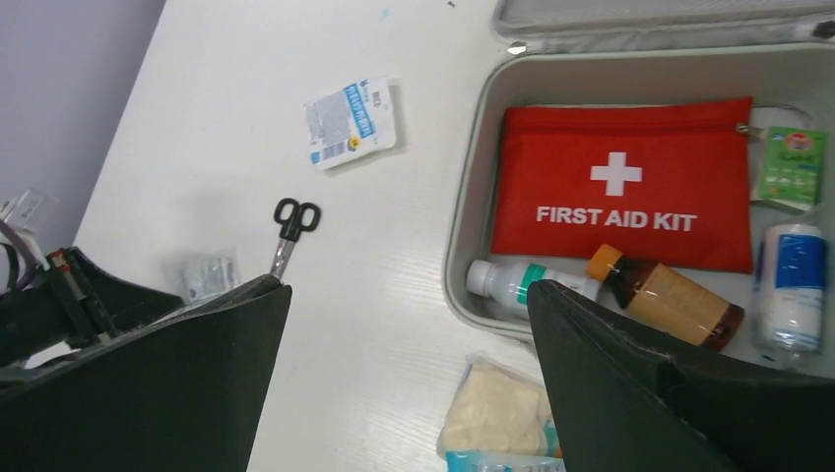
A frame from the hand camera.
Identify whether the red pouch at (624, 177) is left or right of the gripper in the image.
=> Easy: right.
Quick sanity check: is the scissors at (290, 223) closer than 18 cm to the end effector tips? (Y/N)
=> N
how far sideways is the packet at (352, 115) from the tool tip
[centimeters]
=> About 7 cm left.
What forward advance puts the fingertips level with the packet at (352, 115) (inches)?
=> 13 in from the fingertips.
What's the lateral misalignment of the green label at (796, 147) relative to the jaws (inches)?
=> Around 11 in right.
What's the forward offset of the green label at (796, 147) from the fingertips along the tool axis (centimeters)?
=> 16 cm from the fingertips.
